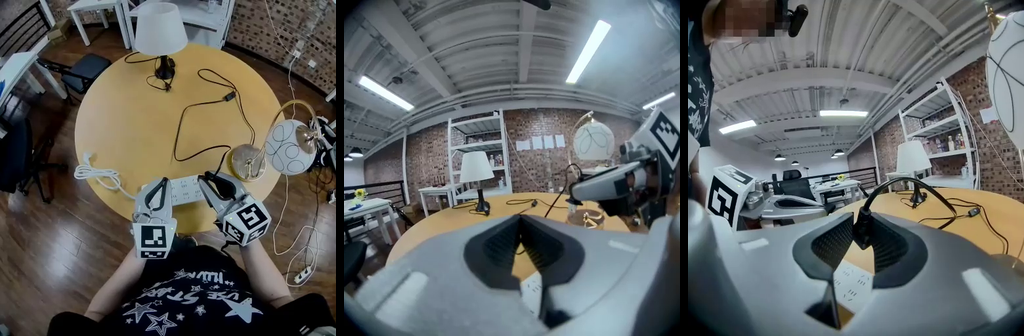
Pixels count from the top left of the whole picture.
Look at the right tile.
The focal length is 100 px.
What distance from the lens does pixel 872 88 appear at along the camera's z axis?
5.114 feet

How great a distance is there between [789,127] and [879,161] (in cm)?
319.4

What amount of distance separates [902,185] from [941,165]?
46.21 inches

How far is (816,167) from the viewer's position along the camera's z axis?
484.7 centimetres

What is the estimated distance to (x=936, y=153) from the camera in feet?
4.860

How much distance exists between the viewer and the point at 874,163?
3.735 metres

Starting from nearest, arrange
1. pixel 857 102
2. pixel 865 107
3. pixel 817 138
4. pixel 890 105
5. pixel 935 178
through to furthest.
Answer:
pixel 935 178, pixel 890 105, pixel 857 102, pixel 865 107, pixel 817 138

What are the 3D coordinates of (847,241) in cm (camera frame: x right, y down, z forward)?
(-1.0, 7.9, 9.2)

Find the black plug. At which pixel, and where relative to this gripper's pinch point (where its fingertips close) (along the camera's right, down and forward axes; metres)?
(863, 232), offset (0.005, 0.022, -0.010)

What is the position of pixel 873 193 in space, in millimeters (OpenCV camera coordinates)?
(19, 28, 102)

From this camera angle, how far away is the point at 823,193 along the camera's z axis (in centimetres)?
154.4

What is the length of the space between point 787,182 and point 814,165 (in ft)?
11.671

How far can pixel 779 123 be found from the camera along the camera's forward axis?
2.490 meters

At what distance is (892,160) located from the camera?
2.796 metres

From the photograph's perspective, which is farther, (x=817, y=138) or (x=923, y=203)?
(x=817, y=138)

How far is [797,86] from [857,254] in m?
2.082

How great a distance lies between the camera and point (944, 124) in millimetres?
880

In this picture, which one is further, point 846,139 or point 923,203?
point 846,139
